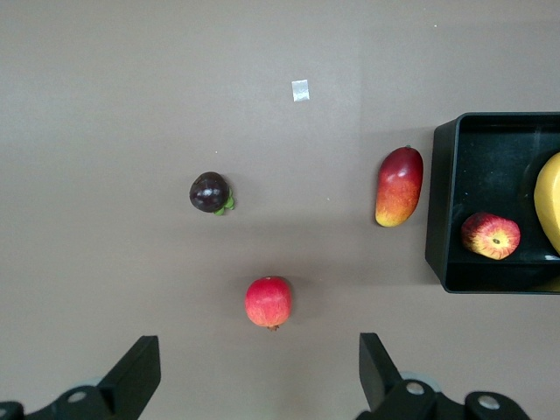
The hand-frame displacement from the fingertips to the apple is 31.0 centimeters to the right, 0.2 centimeters up and 32.3 centimeters forward.
